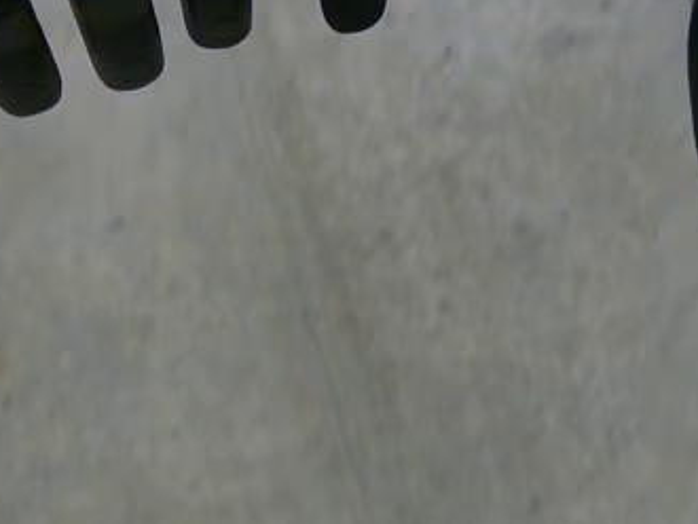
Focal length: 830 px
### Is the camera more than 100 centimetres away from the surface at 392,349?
No

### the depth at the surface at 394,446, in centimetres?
67.7 centimetres

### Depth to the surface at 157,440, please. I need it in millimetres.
632 millimetres

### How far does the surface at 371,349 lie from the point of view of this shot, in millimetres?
689 millimetres

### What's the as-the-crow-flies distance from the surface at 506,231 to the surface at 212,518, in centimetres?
35.3 centimetres

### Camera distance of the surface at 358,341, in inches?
27.1 inches

